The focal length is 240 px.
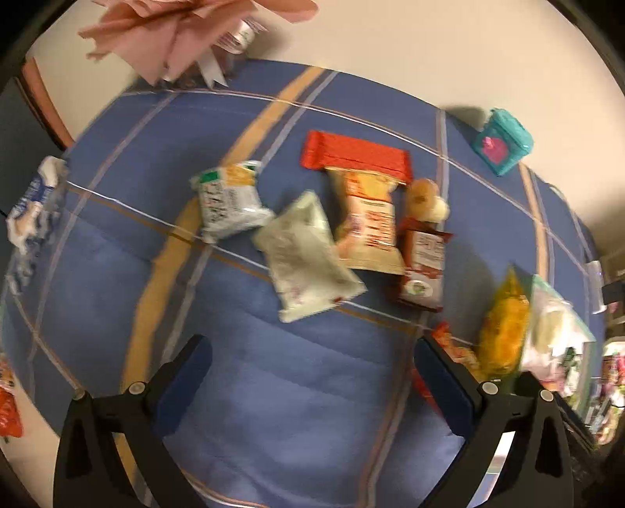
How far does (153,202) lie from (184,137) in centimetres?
9.9

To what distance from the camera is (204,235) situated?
179 millimetres

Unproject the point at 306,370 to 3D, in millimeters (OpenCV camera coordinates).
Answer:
(-4, 78, 173)

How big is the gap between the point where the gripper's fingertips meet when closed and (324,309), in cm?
4.4

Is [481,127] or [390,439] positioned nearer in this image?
[390,439]

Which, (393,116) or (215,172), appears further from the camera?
(393,116)

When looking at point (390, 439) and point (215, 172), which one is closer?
point (390, 439)

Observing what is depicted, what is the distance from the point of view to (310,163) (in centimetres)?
22.9

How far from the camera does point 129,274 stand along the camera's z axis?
0.593 feet

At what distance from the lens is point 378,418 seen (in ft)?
0.538

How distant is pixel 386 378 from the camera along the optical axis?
176 millimetres

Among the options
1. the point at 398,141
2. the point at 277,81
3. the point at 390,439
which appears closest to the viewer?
the point at 390,439

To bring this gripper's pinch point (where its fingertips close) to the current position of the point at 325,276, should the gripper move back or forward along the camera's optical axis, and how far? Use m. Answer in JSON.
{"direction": "forward", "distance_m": 0.034}

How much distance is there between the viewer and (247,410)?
0.521 ft

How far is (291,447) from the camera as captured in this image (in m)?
0.151

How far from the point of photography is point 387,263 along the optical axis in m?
0.183

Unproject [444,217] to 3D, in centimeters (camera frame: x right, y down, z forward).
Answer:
(13.5, -5.3, 21.4)

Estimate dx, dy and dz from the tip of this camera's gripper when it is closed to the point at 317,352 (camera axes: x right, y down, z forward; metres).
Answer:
(0.005, 0.030, 0.048)

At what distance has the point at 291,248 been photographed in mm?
173

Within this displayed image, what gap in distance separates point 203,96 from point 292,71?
153 mm

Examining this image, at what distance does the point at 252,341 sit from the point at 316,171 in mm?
171

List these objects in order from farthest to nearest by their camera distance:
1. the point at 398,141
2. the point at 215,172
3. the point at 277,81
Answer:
the point at 277,81, the point at 398,141, the point at 215,172

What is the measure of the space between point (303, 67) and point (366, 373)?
0.460 metres

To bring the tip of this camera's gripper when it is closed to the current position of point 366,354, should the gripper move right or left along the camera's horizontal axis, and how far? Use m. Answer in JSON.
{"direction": "right", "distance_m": 0.045}

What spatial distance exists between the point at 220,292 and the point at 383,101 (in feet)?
1.134

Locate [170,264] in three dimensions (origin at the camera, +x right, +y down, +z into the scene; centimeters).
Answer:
(-12.5, -0.4, 18.8)

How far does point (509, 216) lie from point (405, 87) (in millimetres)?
272
